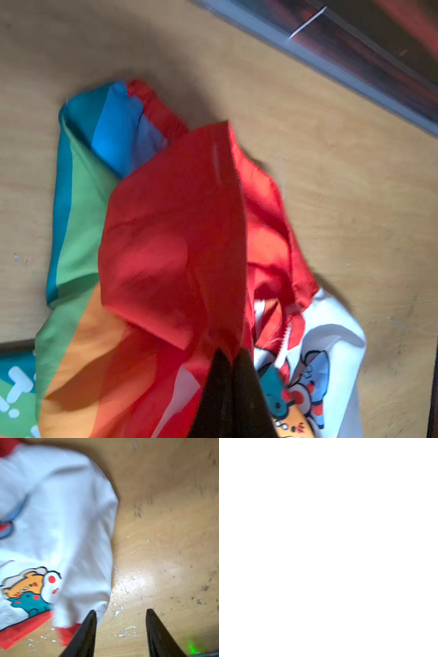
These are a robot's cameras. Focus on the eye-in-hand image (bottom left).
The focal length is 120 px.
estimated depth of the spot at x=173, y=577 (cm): 21.0
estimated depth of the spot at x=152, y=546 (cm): 20.7
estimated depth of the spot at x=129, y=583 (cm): 22.9
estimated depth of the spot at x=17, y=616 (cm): 25.0
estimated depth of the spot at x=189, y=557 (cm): 19.8
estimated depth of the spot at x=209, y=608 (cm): 20.8
